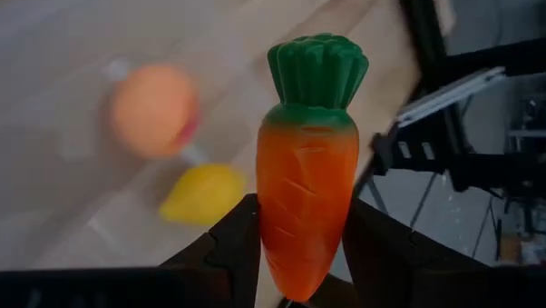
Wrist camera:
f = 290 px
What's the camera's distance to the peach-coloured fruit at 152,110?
approximately 16.9 cm

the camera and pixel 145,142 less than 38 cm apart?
yes

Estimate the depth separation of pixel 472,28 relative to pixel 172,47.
approximately 273.0 cm

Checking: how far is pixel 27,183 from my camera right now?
approximately 16.3 cm

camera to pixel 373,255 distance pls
approximately 7.6 cm

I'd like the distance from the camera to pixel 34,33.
approximately 16.3 cm

